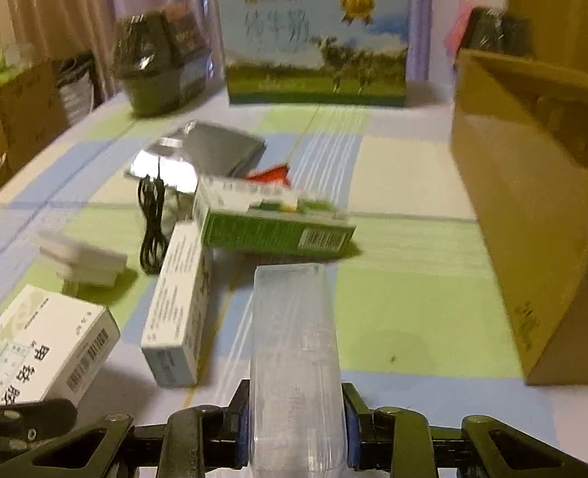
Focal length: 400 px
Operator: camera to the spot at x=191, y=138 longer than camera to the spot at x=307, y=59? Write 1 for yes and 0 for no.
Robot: 0
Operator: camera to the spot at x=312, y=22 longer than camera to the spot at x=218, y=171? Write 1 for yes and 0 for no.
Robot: 1
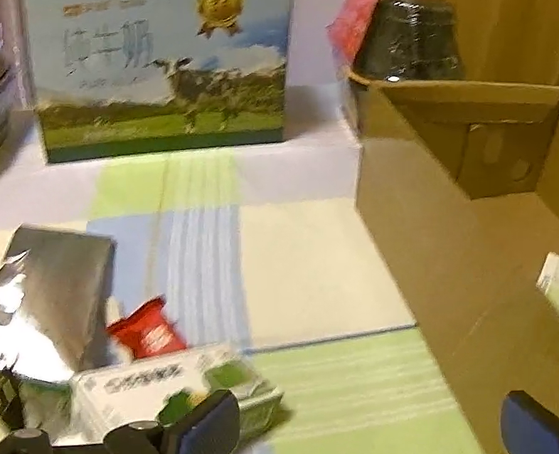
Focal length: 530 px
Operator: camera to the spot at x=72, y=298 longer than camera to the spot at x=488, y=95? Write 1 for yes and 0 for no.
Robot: 0
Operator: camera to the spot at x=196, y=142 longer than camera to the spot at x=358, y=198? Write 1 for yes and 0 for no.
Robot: 1
